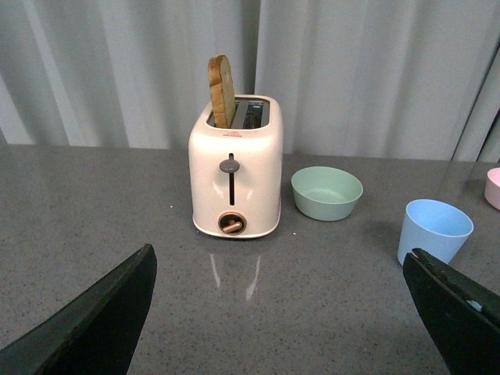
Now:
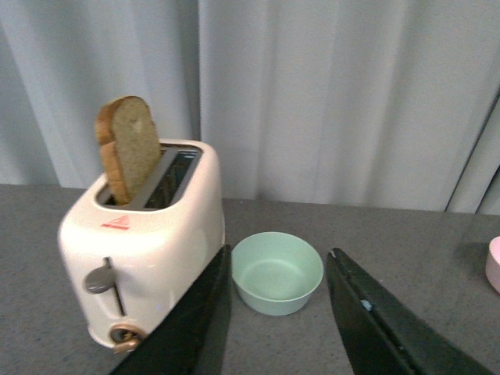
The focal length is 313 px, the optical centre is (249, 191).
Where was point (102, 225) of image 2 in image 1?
[223, 135]
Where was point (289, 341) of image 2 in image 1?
[341, 235]
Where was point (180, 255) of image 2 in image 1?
[275, 156]
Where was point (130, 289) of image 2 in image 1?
[242, 180]
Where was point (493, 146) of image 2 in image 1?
[490, 99]
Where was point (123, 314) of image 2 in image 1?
[232, 204]
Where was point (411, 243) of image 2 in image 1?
[425, 180]
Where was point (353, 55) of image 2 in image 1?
[378, 27]
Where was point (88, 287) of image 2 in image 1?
[225, 169]
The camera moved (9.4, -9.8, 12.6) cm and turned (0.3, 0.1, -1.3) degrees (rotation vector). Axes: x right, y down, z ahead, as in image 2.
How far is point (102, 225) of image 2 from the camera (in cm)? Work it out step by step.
In image 1: (223, 135)
Lens distortion: small
Without the rotation = (223, 135) rotated by (-0.3, -0.1, 1.3) degrees = (224, 136)
Shift in x = 224 - 102 = 122 px
Pixels from centre = 224 - 249 = -25 px
Depth = (focal length * move right - pixels from centre * move ahead) / shift = (313 * 9.4 - (-25) * 12.6) / 122 = (2942.2 - (-315)) / 122 = 3257.2 / 122 = 26.7 cm
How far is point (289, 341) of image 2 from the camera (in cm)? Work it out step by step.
In image 1: (341, 235)
Lens distortion: small
Without the rotation = (341, 235) rotated by (-0.3, -0.1, 1.3) degrees = (339, 239)
Shift in y = 239 - 341 = -102 px
Pixels from centre = 239 - 191 = 48 px
Depth = (focal length * move down - pixels from centre * move ahead) / shift = (313 * (-9.8) - 48 * 12.6) / (-102) = (-3067.4 - 604.8) / (-102) = -3672.2 / (-102) = 36.0 cm
